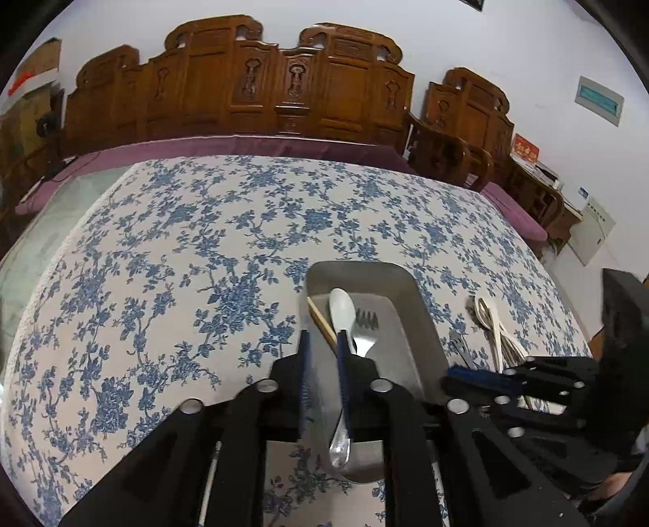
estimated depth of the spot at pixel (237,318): 10.1 inches
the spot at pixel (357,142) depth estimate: 44.1 inches
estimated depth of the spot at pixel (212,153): 31.8 inches
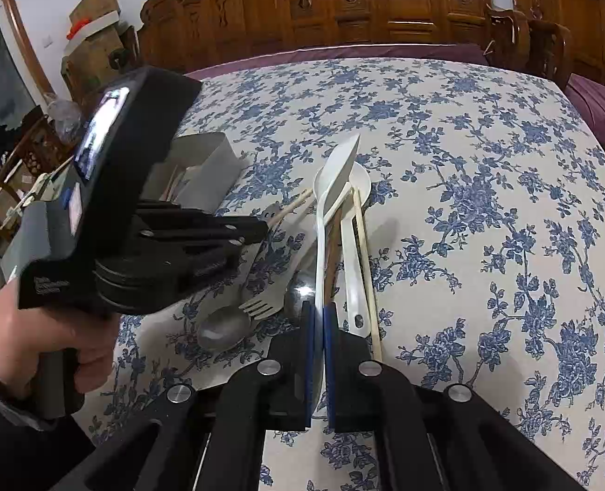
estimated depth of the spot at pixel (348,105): 15.9 inches
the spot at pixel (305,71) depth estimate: 21.7 inches
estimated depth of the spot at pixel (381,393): 2.7 inches
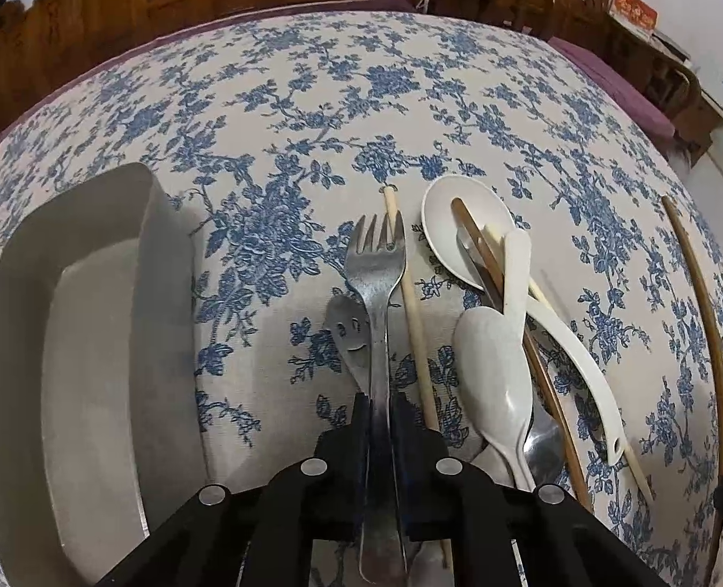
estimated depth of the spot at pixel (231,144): 8.0 inches
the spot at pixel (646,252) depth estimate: 7.2 inches
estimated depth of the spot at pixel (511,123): 9.3 inches
